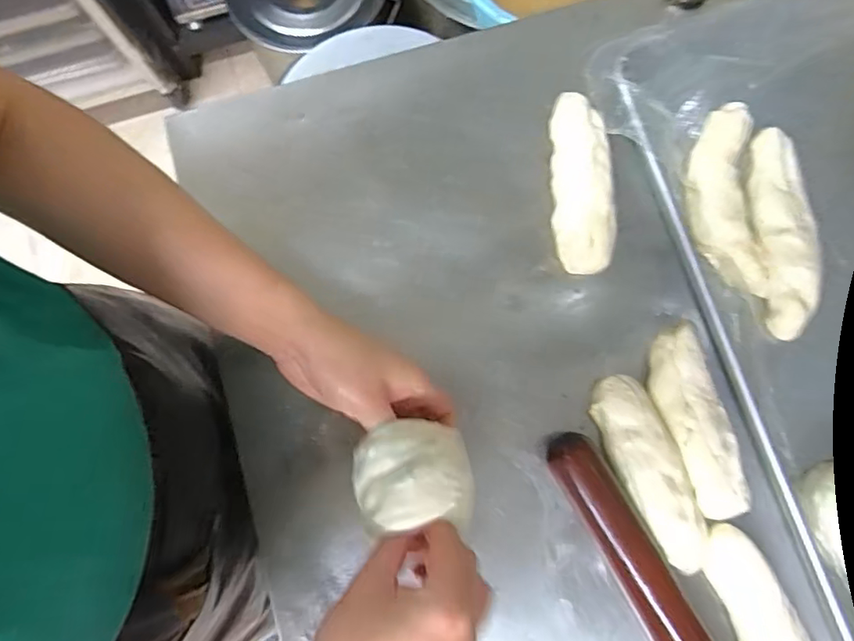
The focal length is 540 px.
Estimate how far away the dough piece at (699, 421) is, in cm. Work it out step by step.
Edge pixels: (660, 332), (732, 518)
Real size ≈ 16.1 cm
Size in pixels = √((732 − 660)² + (518 − 332)²) = 199 px
Depth = focal length × real size / size in pixels = 540 × 16.1 / 199 = 43.7 cm
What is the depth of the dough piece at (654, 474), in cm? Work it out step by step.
Edge pixels: (598, 381), (702, 568)
Real size ≈ 17.1 cm
Size in pixels = √((702 − 598)² + (568 − 381)²) = 214 px
Depth = focal length × real size / size in pixels = 540 × 17.1 / 214 = 43.1 cm
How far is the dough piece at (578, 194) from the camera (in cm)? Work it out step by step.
Edge pixels: (580, 93), (585, 274)
Real size ≈ 16.1 cm
Size in pixels = √((585 − 580)² + (274 − 93)²) = 181 px
Depth = focal length × real size / size in pixels = 540 × 16.1 / 181 = 48.0 cm
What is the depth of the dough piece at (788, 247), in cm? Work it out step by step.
Edge pixels: (770, 127), (799, 336)
Real size ≈ 18.1 cm
Size in pixels = √((799 − 770)² + (336 − 127)²) = 211 px
Depth = focal length × real size / size in pixels = 540 × 18.1 / 211 = 46.3 cm
